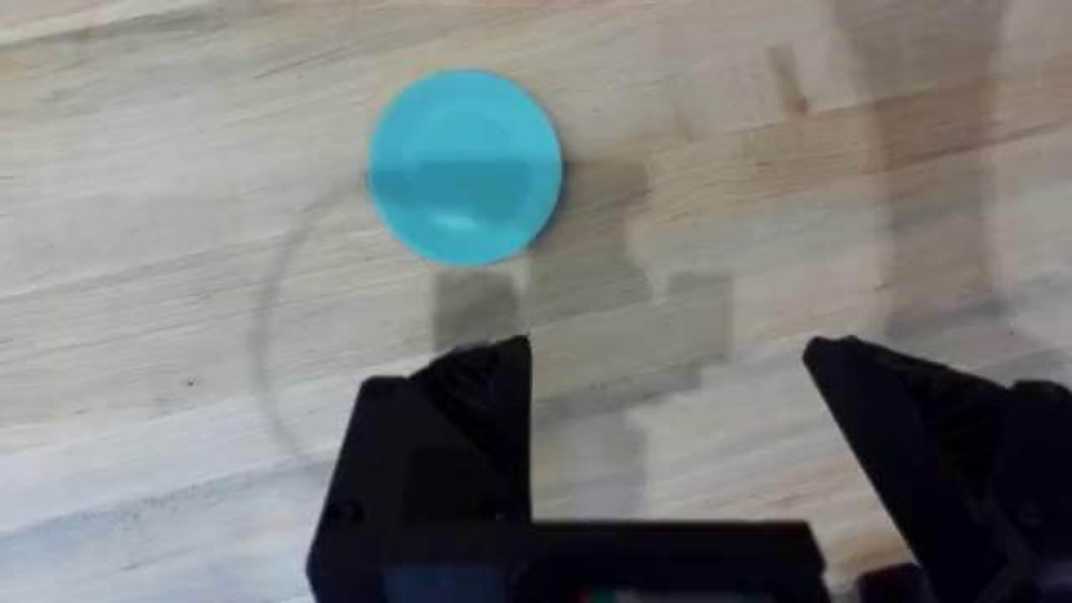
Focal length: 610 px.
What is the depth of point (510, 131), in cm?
36.9
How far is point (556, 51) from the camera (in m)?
0.371
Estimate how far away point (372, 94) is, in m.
0.366
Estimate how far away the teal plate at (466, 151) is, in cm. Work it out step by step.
Physical size ≈ 11.4 cm
Edge pixels: (465, 71), (465, 263)
Size in the image = 263 − 71 = 192 px
Distance = focal length × physical size ÷ size in the image = 610 × 11.4 ÷ 192 = 36.2 cm
